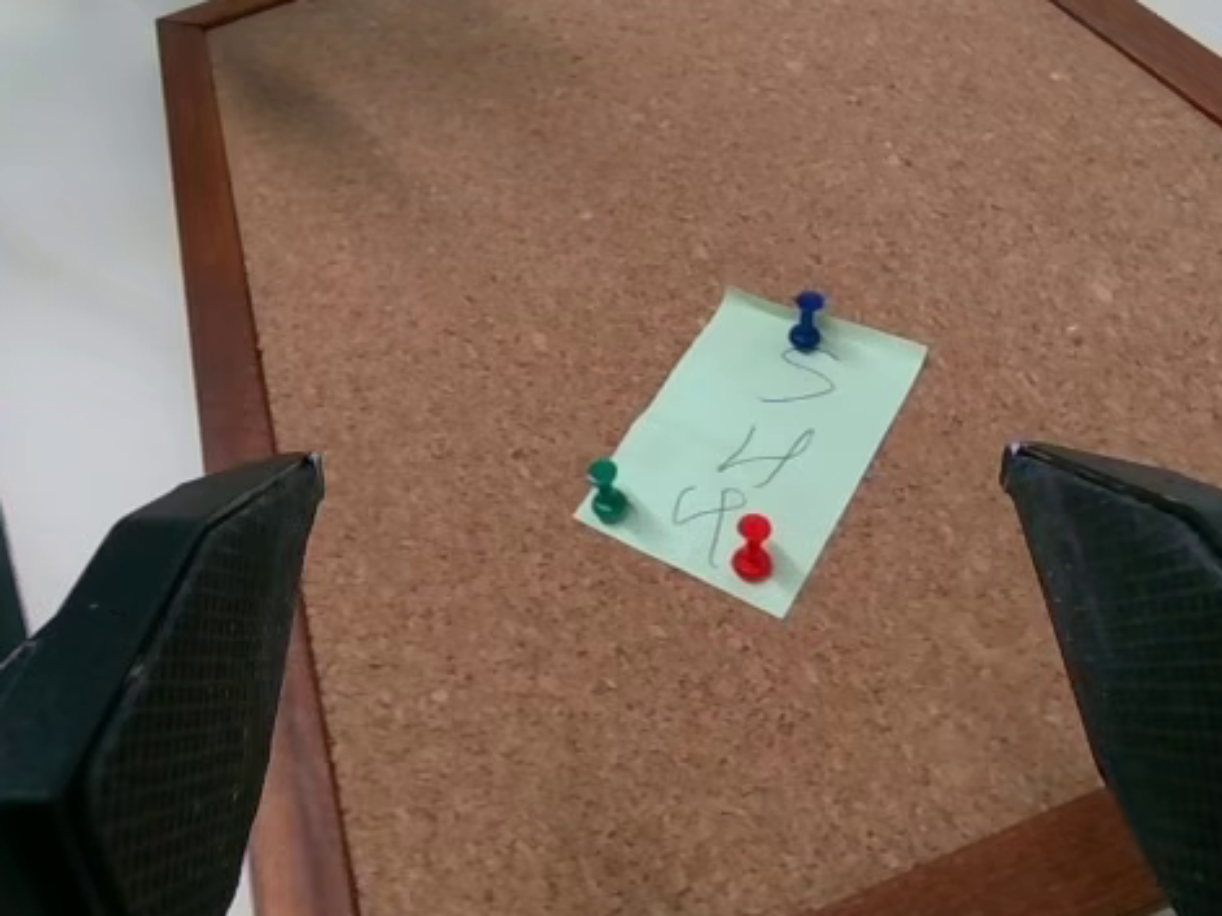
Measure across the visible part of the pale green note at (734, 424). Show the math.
Actual size: about 5.0 cm
Edge pixels: (663, 385), (854, 490)
Size in the image = sqrt((854 - 663)^2 + (490 - 385)^2) = 218 px
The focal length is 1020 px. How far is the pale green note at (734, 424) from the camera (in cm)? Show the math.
Depth = focal length * actual size / size in the image = 1020 * 5.0 / 218 = 23.4 cm
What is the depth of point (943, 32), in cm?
30.9
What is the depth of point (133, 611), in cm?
6.8
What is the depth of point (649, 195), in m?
0.285
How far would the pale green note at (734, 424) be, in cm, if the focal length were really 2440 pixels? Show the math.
Depth = focal length * actual size / size in the image = 2440 * 5.0 / 218 = 56.0 cm
